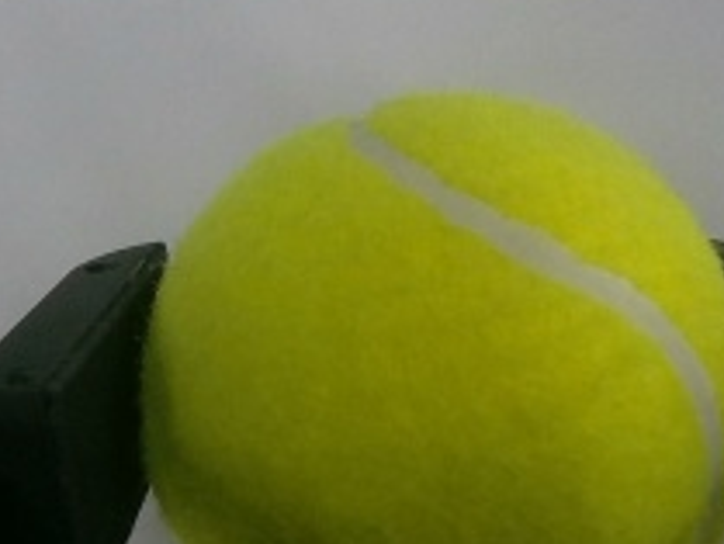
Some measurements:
Q: Which is further into the scene, the tennis ball at <448, 396> or the point at <178, 71>?
A: the point at <178, 71>
Q: Which is further into the scene, the point at <701, 136> or the point at <22, 493>?
A: the point at <701, 136>
Q: Which is further into the scene, the point at <15, 278> or the point at <136, 400>?
A: the point at <15, 278>
Q: How far from the camera would you say the point at <368, 341> is, in centimetres? A rough figure will do.
A: 6 centimetres
Q: Guess how far the point at <320, 469> is from the lens. Give it in centimetres. A rough figure will do.
A: 6 centimetres
Q: Measure the straight-line distance from the tennis ball at <448, 396> to the point at <701, 136>. Give it in centimetres. A rough figure will do.
A: 9 centimetres
